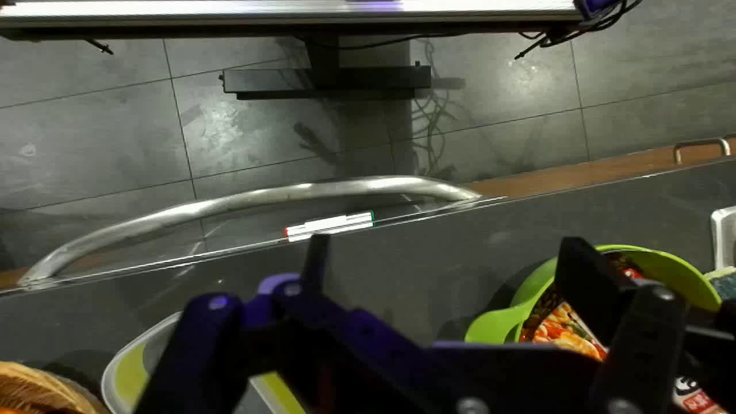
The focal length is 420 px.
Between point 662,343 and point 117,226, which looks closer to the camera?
point 662,343

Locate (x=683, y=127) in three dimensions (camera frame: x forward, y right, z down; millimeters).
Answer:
(1557, 1160, -296)

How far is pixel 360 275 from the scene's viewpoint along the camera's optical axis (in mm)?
438

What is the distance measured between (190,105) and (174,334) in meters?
1.432

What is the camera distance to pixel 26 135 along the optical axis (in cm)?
134.1

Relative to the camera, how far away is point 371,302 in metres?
0.441

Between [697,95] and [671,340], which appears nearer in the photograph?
[671,340]

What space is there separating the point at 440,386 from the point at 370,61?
146.3 cm

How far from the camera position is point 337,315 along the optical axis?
0.097m

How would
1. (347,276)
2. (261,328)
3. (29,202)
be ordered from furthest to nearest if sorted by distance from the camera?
(29,202) > (347,276) > (261,328)

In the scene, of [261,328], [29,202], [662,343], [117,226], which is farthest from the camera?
[29,202]

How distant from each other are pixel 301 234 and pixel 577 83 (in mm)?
1431

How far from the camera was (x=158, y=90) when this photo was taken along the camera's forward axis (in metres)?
1.362

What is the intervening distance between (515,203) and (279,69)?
1.073 meters

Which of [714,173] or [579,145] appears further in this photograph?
[579,145]

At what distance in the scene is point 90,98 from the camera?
4.421ft

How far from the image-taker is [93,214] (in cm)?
136.8

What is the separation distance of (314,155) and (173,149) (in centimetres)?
45.8

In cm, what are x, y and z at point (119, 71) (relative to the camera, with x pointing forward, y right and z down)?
(134.9, -79.4, -43.5)

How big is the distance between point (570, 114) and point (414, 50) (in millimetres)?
605

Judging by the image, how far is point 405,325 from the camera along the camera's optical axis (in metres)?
0.445

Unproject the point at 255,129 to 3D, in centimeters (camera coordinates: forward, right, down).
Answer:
(139.9, -37.5, -26.0)

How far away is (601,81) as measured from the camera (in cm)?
152.6
